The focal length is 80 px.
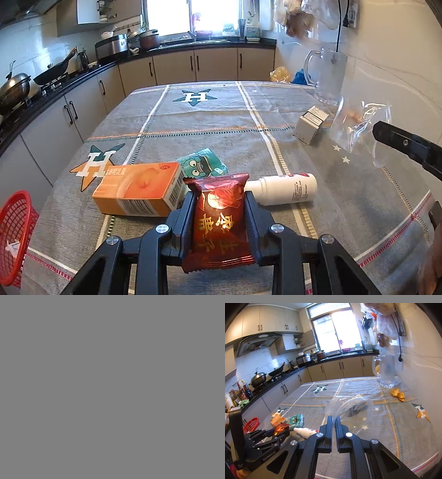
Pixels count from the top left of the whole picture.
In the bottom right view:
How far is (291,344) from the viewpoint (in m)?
1.448

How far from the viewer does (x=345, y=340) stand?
5.401 feet

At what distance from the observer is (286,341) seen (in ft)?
4.184

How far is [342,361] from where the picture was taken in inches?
54.77

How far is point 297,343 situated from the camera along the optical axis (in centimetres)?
172.7

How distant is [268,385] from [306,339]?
1.637m

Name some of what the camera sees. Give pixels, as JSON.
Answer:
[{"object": "clear plastic bag", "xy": [351, 408]}]

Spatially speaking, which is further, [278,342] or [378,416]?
[278,342]

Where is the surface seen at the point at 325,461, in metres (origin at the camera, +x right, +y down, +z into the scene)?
(-0.013, 0.143, 0.142)

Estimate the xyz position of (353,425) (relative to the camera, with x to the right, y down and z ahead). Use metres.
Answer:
(0.043, 0.058, 0.154)

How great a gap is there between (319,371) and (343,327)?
4.192ft

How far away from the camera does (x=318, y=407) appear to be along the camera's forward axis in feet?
1.074

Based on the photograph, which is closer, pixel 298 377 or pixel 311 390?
pixel 311 390

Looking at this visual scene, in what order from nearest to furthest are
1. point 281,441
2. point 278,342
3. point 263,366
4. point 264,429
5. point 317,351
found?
point 281,441 → point 264,429 → point 263,366 → point 278,342 → point 317,351

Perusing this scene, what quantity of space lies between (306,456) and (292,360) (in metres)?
2.282

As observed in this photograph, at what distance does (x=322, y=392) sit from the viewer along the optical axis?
434 mm

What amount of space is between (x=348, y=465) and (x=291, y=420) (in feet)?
0.754

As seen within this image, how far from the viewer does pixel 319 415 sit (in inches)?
11.16
